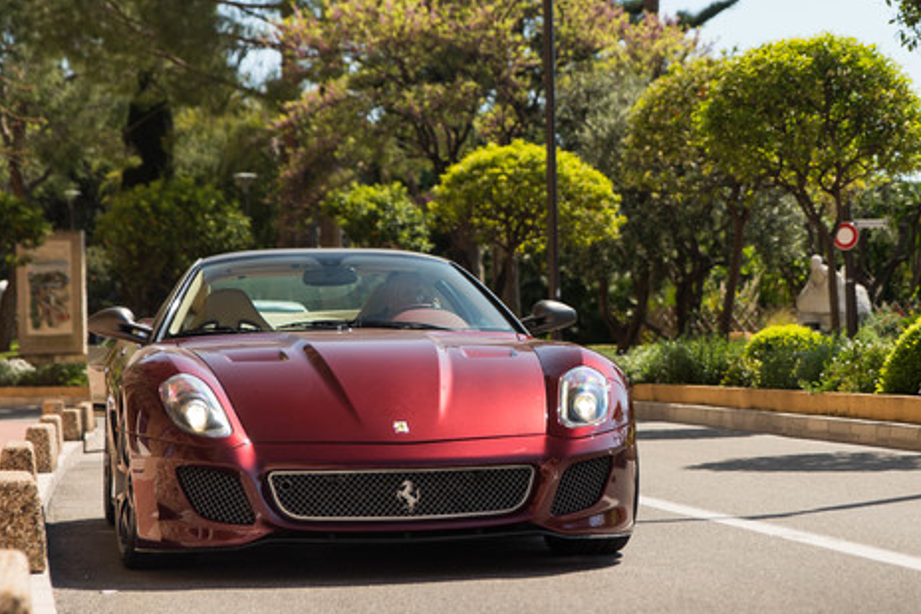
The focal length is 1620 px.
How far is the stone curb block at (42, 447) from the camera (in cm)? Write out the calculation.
Endpoints: (37, 422), (48, 473)
Actual size: about 41.3 cm
Apparent size = sqrt((48 - 37)^2 + (473 - 422)^2) = 52 px
Distance = focal length * actual size / apparent size = 1620 * 41.3 / 52 = 1286.7 cm
